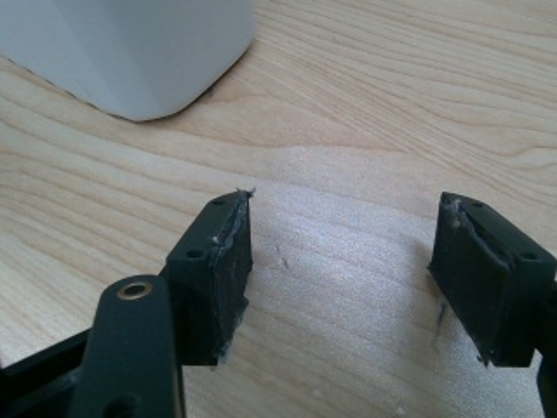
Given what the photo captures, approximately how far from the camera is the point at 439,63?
14.5 centimetres

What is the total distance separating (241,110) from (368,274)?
0.075 meters

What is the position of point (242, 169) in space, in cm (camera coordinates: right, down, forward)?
(-1.1, -1.3, 12.6)

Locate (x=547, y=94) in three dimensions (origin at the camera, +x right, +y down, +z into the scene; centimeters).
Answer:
(10.2, -4.3, 13.3)

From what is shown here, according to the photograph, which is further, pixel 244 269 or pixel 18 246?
pixel 18 246

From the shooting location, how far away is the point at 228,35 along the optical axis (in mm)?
135

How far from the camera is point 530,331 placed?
65 millimetres

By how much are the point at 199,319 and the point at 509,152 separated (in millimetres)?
113

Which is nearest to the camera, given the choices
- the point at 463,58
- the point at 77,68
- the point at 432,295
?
the point at 432,295

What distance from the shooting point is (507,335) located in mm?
66

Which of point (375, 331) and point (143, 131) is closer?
point (375, 331)

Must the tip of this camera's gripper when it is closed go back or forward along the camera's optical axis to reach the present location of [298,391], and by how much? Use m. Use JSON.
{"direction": "back", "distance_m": 0.019}

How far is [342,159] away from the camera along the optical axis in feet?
0.411

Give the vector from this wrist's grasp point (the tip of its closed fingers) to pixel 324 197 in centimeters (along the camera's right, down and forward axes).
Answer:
(-0.4, -1.0, 0.8)

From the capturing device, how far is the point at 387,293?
10.2 cm

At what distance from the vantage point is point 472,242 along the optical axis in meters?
0.073

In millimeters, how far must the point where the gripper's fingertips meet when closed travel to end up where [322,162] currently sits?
26

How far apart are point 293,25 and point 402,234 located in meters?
0.104

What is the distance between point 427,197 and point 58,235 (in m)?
0.113

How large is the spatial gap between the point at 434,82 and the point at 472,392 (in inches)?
4.23

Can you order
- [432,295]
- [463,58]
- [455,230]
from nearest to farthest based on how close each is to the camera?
[455,230] → [432,295] → [463,58]

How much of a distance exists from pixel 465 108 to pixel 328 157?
0.183ft

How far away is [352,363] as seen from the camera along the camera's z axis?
9.4 centimetres

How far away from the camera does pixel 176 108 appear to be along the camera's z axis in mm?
135

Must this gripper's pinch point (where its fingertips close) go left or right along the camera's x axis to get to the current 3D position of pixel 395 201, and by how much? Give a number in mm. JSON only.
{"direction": "right", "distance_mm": 18}

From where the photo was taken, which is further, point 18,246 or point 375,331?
point 18,246

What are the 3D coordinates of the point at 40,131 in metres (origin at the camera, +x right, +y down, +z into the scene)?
(-0.083, -0.027, 0.140)
